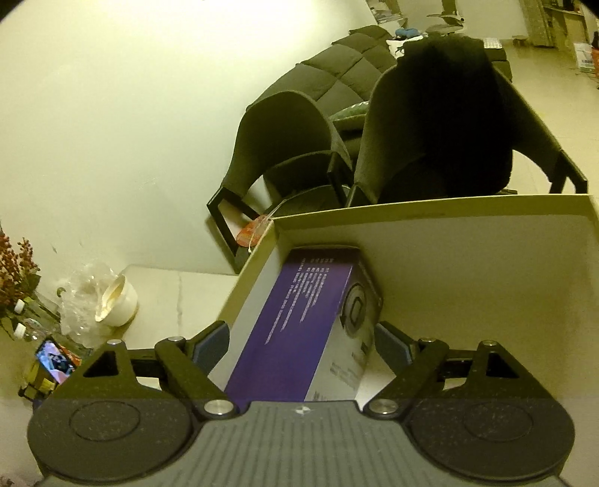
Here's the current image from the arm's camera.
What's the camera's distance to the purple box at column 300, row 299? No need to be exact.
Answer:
8 inches
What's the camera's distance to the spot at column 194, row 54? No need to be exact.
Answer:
33 inches
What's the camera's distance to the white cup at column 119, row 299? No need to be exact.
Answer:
18 inches
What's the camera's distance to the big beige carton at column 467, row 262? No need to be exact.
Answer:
7 inches
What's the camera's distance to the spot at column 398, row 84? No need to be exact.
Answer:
20 inches
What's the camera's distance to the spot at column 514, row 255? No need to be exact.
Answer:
6 inches
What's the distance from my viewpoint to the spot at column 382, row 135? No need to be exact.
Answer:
24 inches
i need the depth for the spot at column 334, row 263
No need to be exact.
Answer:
8 inches
